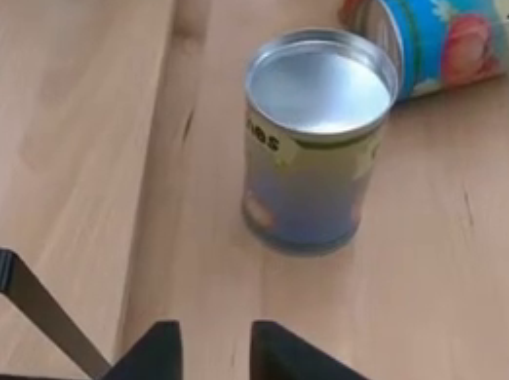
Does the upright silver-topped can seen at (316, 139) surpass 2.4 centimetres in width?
yes
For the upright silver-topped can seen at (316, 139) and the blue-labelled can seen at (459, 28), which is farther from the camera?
Looking at the upright silver-topped can seen at (316, 139) and the blue-labelled can seen at (459, 28), the one further back is the blue-labelled can.
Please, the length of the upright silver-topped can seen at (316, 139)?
Based on the photo, the length of the upright silver-topped can seen at (316, 139) is estimated at 11.3 centimetres.
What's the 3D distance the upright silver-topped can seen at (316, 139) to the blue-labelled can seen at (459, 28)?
The upright silver-topped can seen at (316, 139) and the blue-labelled can seen at (459, 28) sit about 14.9 centimetres from each other.
